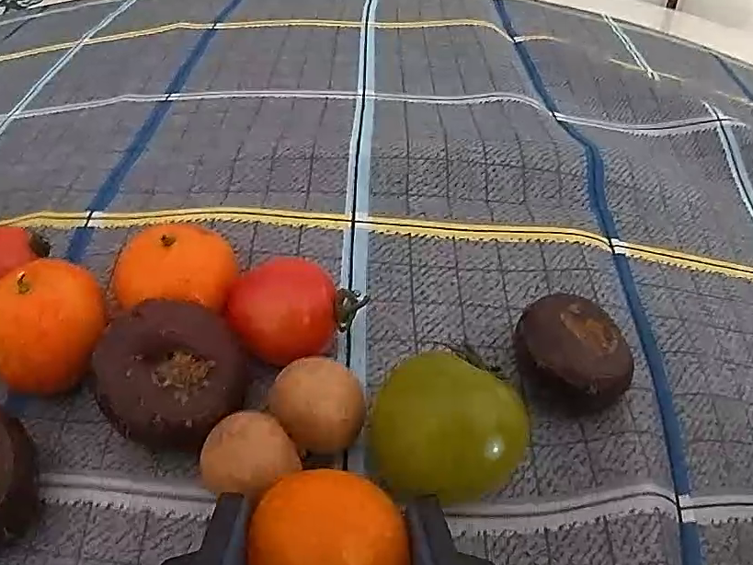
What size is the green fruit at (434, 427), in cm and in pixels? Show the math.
Physical span ≈ 3.8 cm
Edges: (377, 395), (512, 471)
Apparent span = sqrt((512 - 377)^2 + (471 - 395)^2) = 155 px
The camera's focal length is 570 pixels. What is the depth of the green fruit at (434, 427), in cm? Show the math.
Depth = focal length * physical span / apparent span = 570 * 3.8 / 155 = 14.0 cm
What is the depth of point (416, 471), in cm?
13.0
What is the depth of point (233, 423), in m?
0.137
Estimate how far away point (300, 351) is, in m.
0.156
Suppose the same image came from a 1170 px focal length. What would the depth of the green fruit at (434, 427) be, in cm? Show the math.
Depth = focal length * physical span / apparent span = 1170 * 3.8 / 155 = 28.7 cm
